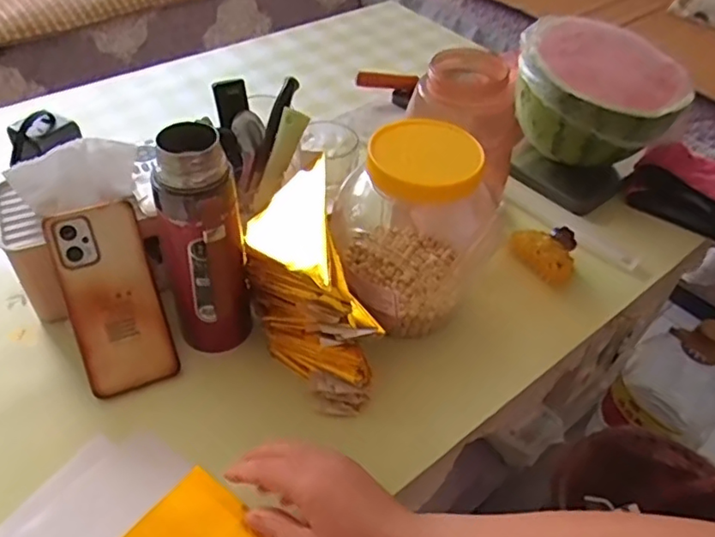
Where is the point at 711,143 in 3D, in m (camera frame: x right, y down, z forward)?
(0.677, -0.238, 1.146)

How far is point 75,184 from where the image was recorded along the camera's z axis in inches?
22.18

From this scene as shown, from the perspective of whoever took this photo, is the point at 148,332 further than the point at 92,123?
No

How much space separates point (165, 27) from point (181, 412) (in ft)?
3.65

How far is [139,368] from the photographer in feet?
1.75

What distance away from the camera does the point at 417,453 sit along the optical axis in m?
0.55

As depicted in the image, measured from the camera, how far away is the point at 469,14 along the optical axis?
1413 millimetres

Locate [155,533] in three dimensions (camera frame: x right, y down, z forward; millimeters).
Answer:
(-150, 198, 447)

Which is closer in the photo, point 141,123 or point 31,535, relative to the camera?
point 31,535

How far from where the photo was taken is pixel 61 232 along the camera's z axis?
0.52 meters

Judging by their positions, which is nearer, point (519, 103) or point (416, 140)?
point (416, 140)

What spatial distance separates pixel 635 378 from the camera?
1.03m

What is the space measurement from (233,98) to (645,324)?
703mm

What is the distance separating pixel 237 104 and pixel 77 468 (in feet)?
1.23

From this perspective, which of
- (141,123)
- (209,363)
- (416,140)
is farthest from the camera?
(141,123)

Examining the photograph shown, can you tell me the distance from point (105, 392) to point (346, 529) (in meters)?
0.26

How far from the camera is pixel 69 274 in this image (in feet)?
1.70

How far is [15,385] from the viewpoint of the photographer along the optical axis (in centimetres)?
53.7

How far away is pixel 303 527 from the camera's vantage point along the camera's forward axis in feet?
1.29

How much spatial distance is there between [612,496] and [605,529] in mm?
508

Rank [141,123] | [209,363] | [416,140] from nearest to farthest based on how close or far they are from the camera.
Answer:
1. [416,140]
2. [209,363]
3. [141,123]

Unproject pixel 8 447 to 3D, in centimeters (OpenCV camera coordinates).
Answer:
(-29.4, 15.0, 50.5)

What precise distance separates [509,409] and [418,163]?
263 mm
